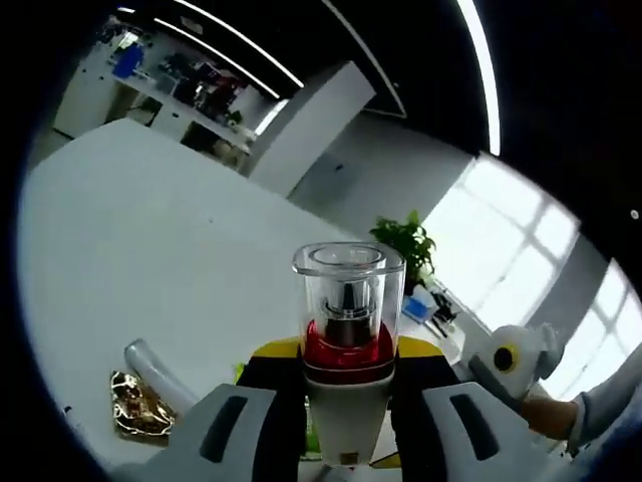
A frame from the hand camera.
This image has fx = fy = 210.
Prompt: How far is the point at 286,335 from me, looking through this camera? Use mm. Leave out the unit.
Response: 304

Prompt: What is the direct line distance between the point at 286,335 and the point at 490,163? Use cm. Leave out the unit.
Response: 295.0

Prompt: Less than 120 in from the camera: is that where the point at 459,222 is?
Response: Yes

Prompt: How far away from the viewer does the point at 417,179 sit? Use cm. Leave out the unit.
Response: 253.6

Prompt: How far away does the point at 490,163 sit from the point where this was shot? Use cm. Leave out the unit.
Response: 210.0

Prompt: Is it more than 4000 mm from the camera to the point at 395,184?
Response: No

